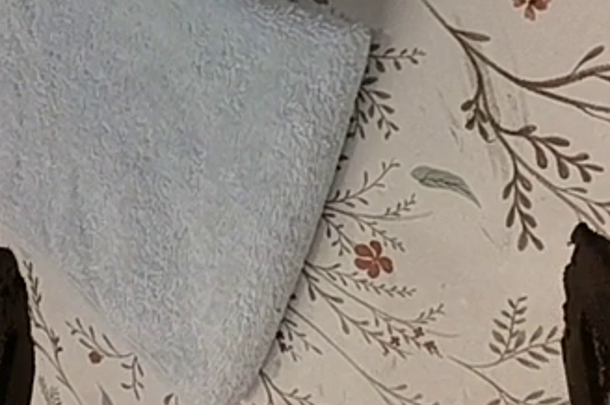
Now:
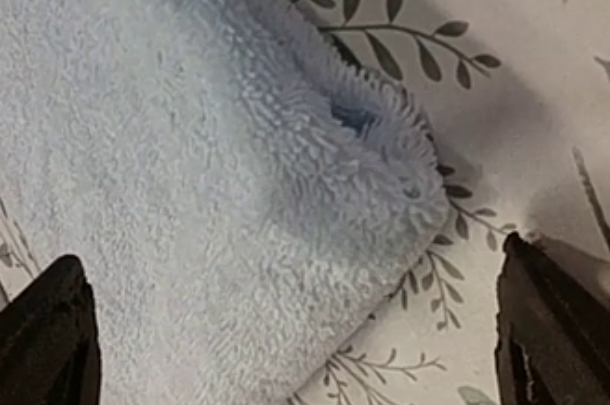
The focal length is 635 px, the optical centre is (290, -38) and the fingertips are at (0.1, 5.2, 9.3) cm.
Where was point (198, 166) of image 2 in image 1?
[222, 89]
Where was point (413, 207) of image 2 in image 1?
[354, 27]
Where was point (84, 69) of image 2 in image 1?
[113, 87]
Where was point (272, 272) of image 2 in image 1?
[287, 110]
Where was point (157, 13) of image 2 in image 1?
out of view
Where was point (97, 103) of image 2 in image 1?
[127, 105]
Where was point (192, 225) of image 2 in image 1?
[221, 138]
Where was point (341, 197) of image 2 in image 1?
[318, 34]
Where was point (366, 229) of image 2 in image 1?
[334, 45]
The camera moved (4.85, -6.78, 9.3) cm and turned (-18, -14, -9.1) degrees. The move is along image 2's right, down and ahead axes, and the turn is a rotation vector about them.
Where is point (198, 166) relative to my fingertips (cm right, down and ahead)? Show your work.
Same point in image 1: (222, 89)
Lens distortion: small
Corrected for the turn = (222, 89) rotated by (18, 14, 9.1) degrees = (375, -112)
Parallax in y = -112 - 166 = -278 px
Pixels from centre = -112 - (-38) = -74 px
Depth = (focal length * move down - pixels from centre * move ahead) / parallax = (635 * (-6.78) - (-74) * 9.3) / (-278) = (-4305.3 - (-688.2)) / (-278) = -3617.1 / (-278) = 13.0 cm
Right of the camera ≈ -2.0 cm
Down from the camera ≈ 4.4 cm
Offset = (right, down, depth) - fingertips = (-2.0, 4.4, 13.0) - (0.1, 5.2, 9.3) = (-2.1, -0.8, 3.7) cm
Between the fingers? no
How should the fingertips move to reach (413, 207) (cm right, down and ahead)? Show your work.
Same point in image 1: (354, 27)
Lens distortion: large, but it mostly cancels out here
Corrected for the turn = (354, 27) rotated by (18, 14, 9.1) degrees = (525, -154)
Parallax in y = -154 - 207 = -361 px
Pixels from centre = -154 - (-38) = -116 px
Depth = (focal length * move down - pixels from centre * move ahead) / parallax = (635 * (-6.78) - (-116) * 9.3) / (-361) = (-4305.3 - (-1078.8)) / (-361) = -3226.5 / (-361) = 8.9 cm
Right of the camera ≈ 1.9 cm
Down from the camera ≈ 3.7 cm
Offset = (right, down, depth) - fingertips = (1.9, 3.7, 8.9) - (0.1, 5.2, 9.3) = (1.8, -1.5, -0.4) cm
Between the fingers? maybe
